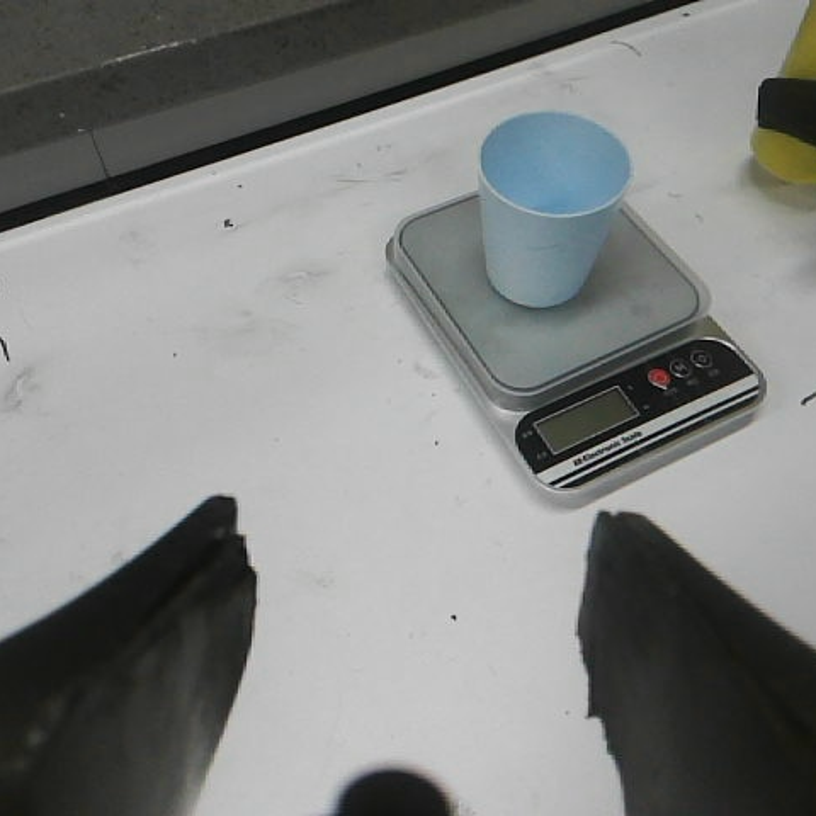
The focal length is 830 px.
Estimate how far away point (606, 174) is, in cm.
42.4
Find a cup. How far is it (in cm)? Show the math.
Position in the image: (555, 169)
Edge pixels: (555, 113), (555, 305)
Size in the image = 305 - 113 = 192 px
Physical size ≈ 9.9 cm
Distance from the camera = focal length × physical size / size in the image = 830 × 9.9 / 192 = 42.8 cm
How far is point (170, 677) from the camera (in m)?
0.088
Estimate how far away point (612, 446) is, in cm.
43.0
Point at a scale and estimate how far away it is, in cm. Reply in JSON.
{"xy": [599, 386], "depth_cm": 44.9}
